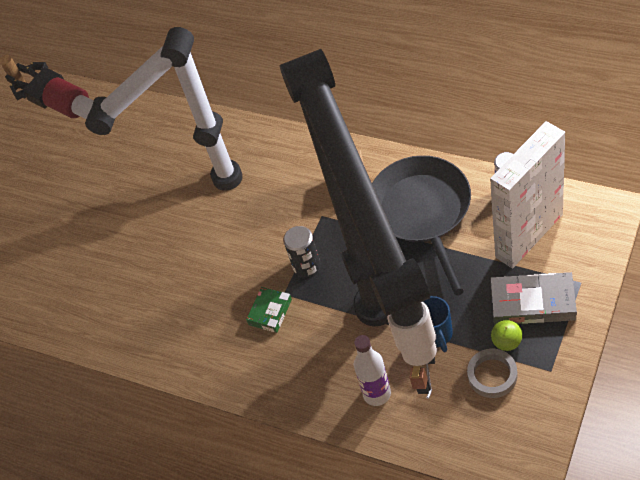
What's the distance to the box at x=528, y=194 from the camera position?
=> Approx. 230 centimetres.
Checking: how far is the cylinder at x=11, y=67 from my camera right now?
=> Approx. 250 centimetres.
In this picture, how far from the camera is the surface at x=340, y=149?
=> Approx. 190 centimetres.
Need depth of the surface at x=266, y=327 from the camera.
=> Approx. 246 centimetres.
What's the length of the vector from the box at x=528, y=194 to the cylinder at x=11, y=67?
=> Approx. 118 centimetres.
